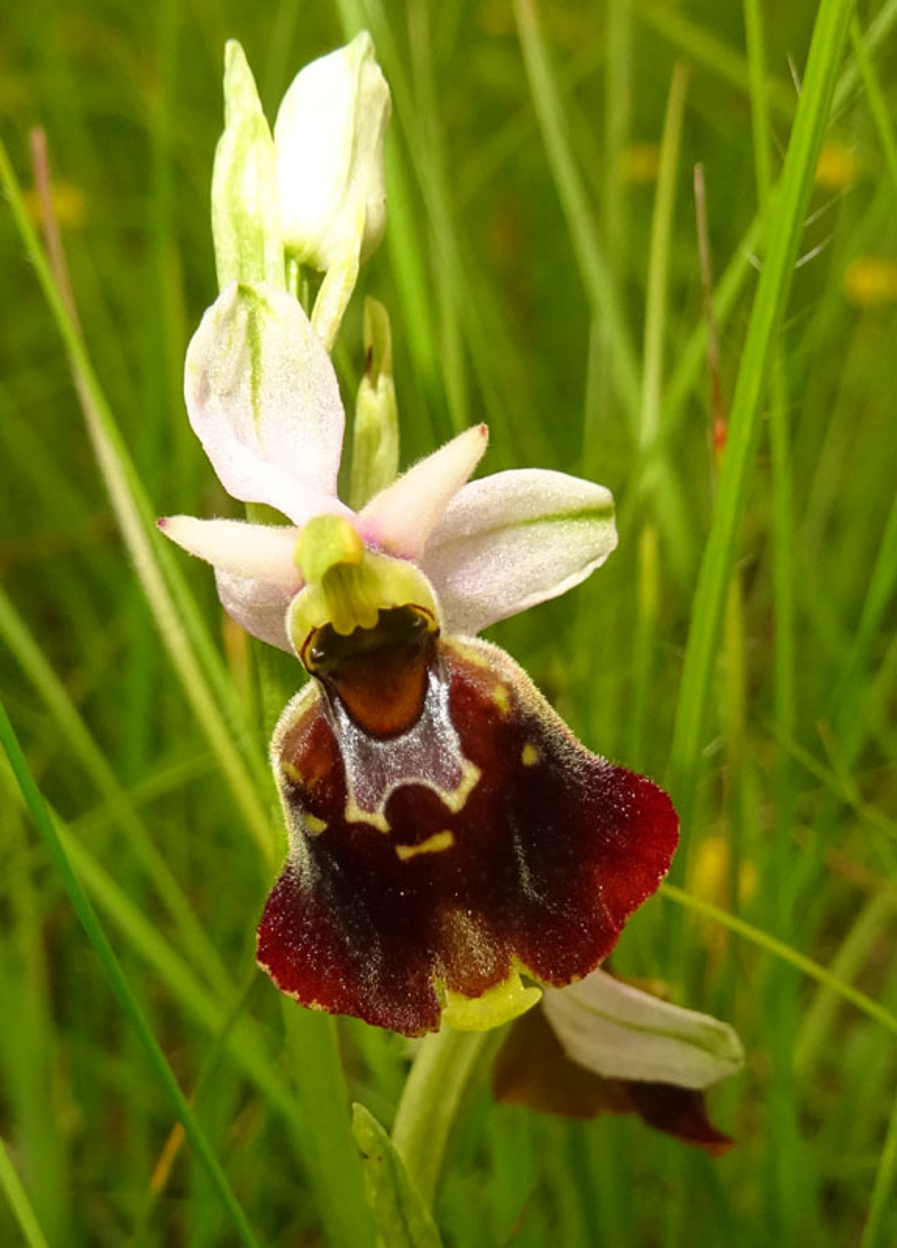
[INFO] spatial distance the labellum at <445, 833> to the white petal at <265, 401>: 2 cm.
[INFO] object length the green sheath on bud at <244, 183>: 1 cm.
[INFO] camera range to the green sheath on bud at <244, 183>: 9 cm.
